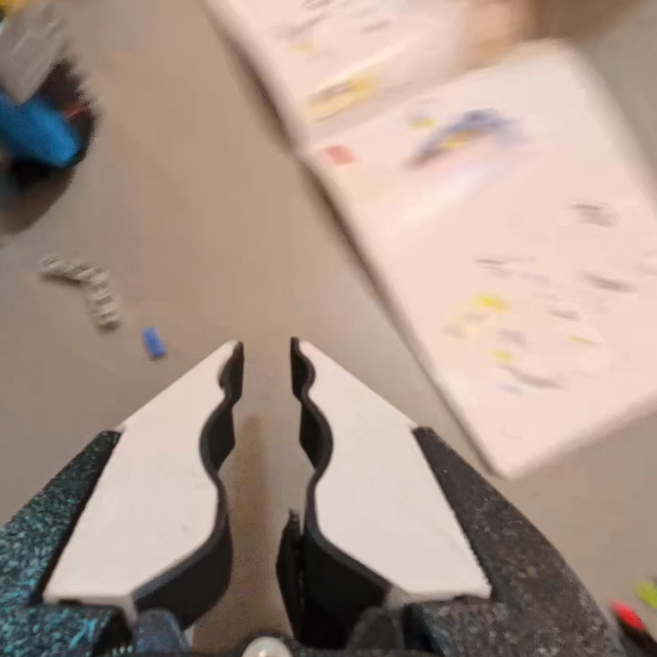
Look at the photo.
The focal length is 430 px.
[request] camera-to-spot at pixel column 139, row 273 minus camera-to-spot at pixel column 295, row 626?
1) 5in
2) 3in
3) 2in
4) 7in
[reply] 3) 2in
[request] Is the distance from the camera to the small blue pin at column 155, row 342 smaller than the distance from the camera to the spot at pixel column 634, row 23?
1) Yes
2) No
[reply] 1) Yes
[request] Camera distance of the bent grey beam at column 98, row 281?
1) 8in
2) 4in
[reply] 1) 8in
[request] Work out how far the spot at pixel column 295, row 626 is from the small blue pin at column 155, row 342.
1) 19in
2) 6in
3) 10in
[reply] 2) 6in
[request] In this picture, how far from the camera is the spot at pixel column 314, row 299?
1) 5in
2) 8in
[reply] 2) 8in
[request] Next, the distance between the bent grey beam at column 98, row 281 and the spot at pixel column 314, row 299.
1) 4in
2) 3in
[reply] 1) 4in
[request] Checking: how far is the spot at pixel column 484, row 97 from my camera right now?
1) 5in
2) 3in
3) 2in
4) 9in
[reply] 4) 9in
